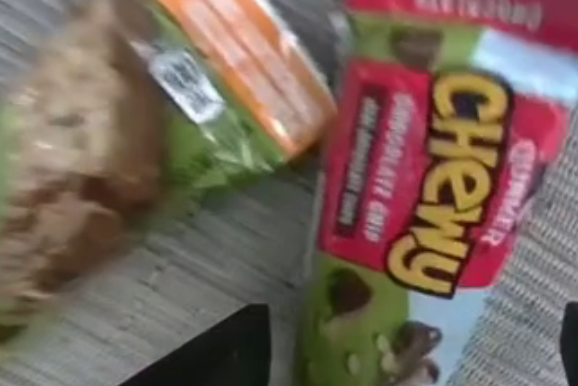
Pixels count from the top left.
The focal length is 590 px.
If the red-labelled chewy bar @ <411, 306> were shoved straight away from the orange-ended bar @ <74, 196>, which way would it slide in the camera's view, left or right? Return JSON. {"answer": "right"}
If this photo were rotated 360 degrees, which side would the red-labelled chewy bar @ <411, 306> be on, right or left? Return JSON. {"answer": "right"}
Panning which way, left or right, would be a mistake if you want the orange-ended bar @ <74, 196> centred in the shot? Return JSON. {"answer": "right"}
